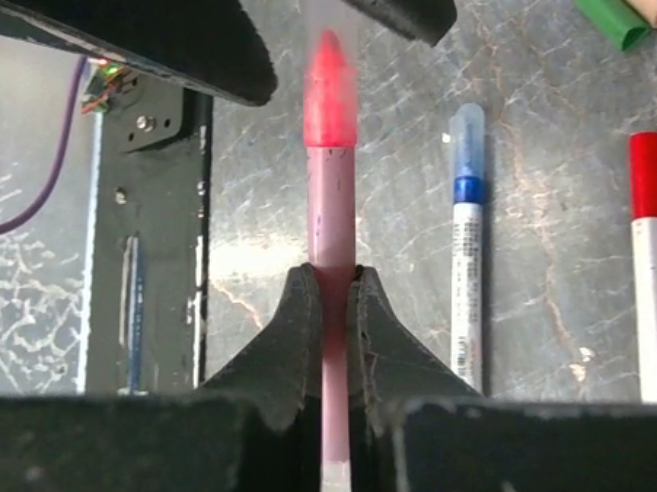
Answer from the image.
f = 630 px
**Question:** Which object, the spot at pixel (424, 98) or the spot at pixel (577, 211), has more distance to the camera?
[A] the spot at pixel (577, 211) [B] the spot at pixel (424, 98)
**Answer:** [B] the spot at pixel (424, 98)

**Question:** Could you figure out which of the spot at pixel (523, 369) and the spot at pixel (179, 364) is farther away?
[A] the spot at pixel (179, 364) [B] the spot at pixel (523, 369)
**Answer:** [A] the spot at pixel (179, 364)

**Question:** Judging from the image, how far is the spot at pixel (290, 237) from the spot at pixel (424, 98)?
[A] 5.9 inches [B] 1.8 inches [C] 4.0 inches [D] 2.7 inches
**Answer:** [C] 4.0 inches

